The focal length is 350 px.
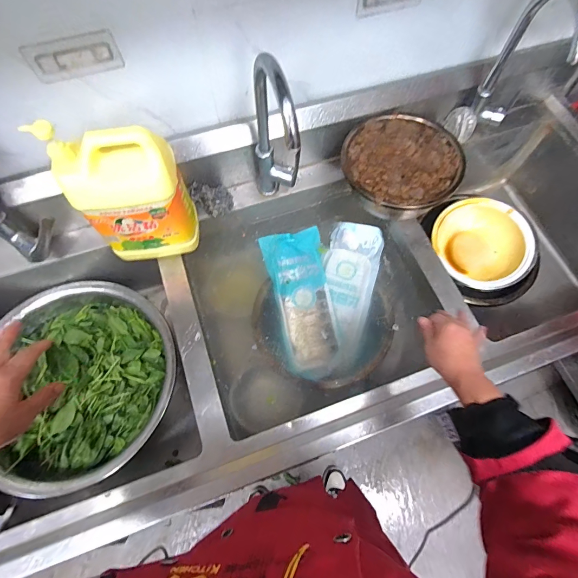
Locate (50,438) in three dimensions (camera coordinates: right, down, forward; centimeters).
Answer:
(-52.5, 33.0, 78.9)

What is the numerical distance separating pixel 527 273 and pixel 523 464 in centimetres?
74.7

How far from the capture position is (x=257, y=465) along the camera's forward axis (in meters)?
0.64

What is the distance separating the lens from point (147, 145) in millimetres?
600

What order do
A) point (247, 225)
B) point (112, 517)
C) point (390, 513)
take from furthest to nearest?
point (390, 513), point (247, 225), point (112, 517)

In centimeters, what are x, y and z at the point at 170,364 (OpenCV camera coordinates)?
(-27.3, 17.6, 82.2)

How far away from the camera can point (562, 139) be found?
981mm

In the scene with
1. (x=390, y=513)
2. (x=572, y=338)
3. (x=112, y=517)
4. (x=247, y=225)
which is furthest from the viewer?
(x=390, y=513)

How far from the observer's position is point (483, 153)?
1046 mm

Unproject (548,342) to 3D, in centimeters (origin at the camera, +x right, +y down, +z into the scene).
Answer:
(55.5, 11.5, 72.8)

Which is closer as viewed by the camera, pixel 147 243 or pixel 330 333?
pixel 147 243

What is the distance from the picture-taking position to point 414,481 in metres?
1.33

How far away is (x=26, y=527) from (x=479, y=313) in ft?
3.84

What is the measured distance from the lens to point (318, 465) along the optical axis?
135.4 centimetres

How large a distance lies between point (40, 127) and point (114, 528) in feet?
2.16

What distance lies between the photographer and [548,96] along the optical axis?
40.72 inches

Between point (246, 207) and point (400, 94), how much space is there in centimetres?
46.1

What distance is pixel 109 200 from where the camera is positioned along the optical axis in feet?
2.06

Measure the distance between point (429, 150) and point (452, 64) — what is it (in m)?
0.23

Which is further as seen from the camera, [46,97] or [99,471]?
[99,471]

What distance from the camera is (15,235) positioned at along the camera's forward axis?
755mm

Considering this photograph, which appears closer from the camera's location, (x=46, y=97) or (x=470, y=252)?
(x=46, y=97)

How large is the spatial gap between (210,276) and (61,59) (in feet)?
1.68
